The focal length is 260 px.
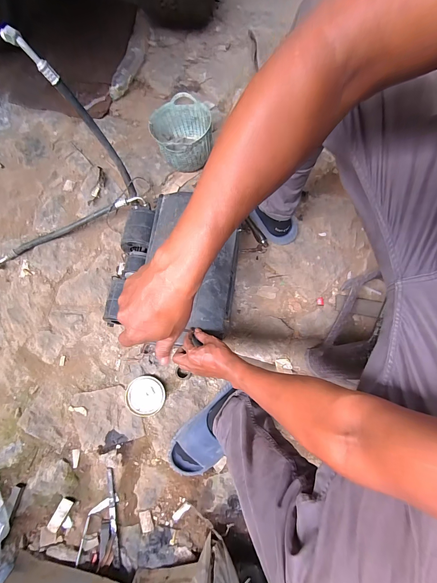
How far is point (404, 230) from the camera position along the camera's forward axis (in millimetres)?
371

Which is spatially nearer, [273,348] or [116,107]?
[273,348]

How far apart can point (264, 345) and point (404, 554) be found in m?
0.529

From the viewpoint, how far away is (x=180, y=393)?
709 mm

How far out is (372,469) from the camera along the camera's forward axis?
24.7 cm

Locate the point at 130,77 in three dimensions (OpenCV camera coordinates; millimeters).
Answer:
(-317, -765, 949)

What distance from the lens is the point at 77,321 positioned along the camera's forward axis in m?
0.756

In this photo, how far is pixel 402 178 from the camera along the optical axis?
37.3 cm

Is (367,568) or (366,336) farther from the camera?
(366,336)

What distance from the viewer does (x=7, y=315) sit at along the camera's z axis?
0.753m

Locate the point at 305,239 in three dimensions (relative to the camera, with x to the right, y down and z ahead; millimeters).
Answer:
(271, -161, 839)

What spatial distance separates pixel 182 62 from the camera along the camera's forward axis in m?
0.988

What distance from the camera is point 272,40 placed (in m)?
0.940

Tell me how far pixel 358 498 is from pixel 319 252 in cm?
68.1

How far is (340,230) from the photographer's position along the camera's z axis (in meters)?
0.854

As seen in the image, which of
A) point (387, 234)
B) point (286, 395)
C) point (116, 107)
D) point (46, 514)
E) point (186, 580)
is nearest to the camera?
point (286, 395)

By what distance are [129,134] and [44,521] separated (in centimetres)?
118.7

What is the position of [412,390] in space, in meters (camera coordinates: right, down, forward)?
(0.229, 0.118, 0.314)

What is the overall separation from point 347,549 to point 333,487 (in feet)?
0.197

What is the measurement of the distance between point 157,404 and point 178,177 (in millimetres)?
718

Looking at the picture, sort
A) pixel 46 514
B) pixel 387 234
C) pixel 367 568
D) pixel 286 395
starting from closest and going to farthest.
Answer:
pixel 367 568 → pixel 286 395 → pixel 387 234 → pixel 46 514

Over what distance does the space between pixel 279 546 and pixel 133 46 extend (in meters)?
1.400

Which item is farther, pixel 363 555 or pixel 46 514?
pixel 46 514
